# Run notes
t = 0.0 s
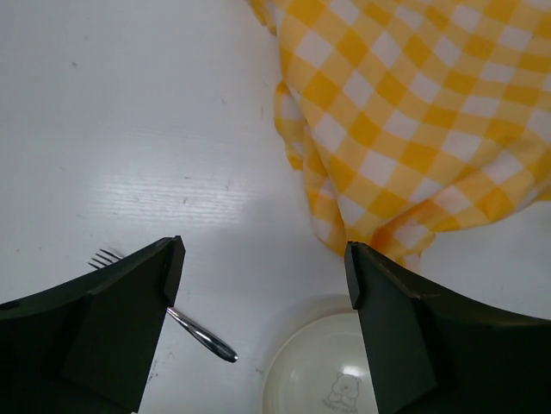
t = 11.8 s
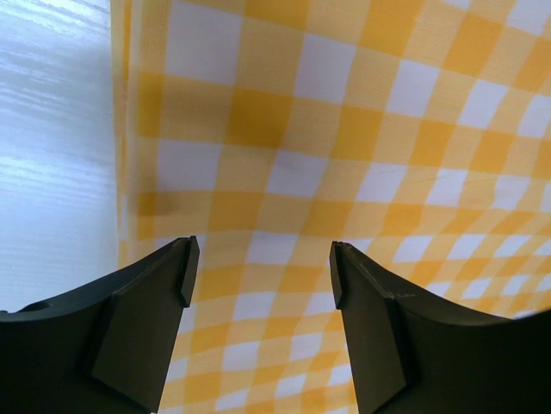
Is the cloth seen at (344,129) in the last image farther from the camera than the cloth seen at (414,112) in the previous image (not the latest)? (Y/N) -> N
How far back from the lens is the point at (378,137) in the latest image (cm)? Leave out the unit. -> 17.7
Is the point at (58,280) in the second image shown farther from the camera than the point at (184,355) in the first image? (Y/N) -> N
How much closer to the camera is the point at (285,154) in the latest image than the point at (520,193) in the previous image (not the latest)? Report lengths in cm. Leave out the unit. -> 12.7
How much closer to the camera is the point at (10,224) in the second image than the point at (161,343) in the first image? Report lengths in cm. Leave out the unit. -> 22.6
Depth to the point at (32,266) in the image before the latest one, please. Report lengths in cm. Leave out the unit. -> 36.9
